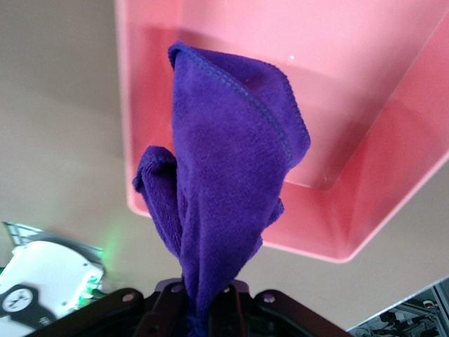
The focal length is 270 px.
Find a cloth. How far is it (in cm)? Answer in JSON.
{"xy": [224, 175], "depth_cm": 12.3}
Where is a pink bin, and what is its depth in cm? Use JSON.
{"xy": [379, 140], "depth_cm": 27.9}
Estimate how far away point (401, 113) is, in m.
0.253
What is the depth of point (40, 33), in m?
0.283
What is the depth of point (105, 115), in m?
0.340
